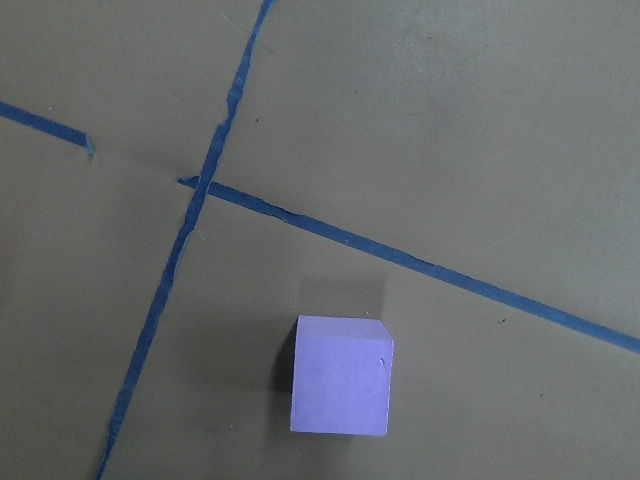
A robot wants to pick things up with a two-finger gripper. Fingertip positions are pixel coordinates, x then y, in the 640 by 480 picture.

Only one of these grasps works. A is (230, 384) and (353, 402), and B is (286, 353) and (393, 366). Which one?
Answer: B

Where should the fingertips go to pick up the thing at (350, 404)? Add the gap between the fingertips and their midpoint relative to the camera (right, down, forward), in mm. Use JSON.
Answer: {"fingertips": [[278, 366], [399, 372]], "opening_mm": 81, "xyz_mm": [12, 88, 311]}

